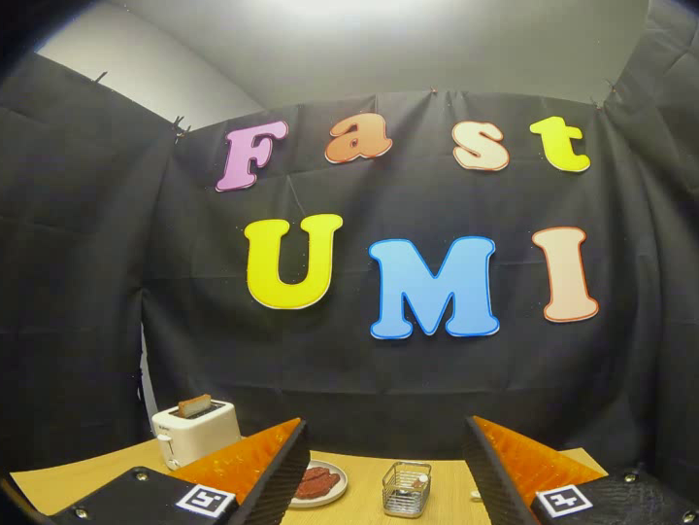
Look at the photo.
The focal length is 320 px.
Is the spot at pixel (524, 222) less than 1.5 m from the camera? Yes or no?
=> yes
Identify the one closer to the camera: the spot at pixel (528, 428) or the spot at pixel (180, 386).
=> the spot at pixel (528, 428)
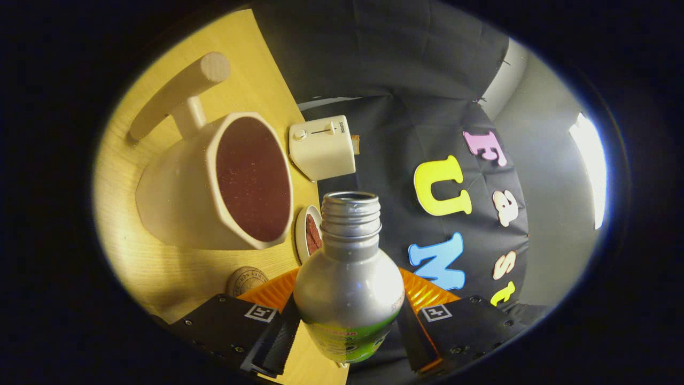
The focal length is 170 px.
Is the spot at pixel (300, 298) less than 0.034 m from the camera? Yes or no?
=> no
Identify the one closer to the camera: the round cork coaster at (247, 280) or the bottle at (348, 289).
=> the bottle
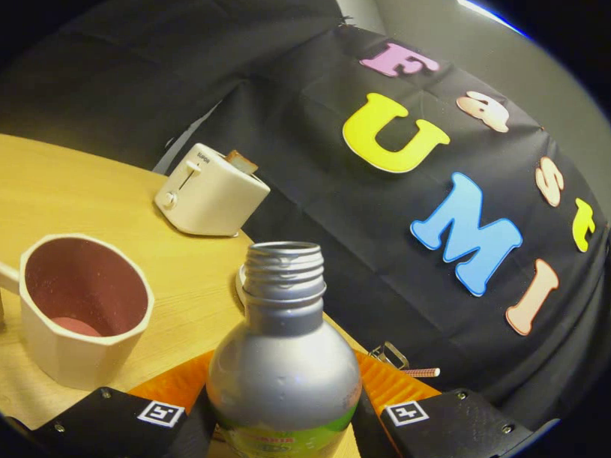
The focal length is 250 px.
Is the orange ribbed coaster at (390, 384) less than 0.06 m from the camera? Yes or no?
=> no
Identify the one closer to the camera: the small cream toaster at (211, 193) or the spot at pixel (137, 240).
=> the spot at pixel (137, 240)
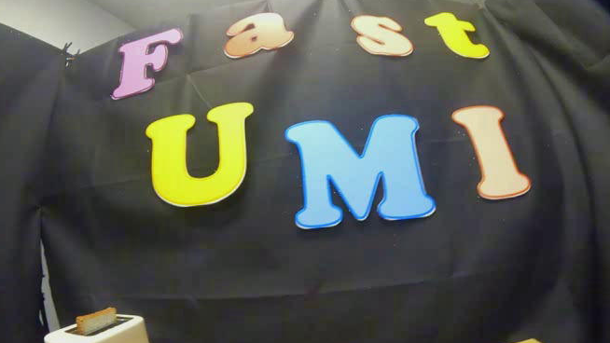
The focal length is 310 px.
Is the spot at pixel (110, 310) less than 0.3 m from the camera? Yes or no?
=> no
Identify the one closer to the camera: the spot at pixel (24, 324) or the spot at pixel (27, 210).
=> the spot at pixel (24, 324)
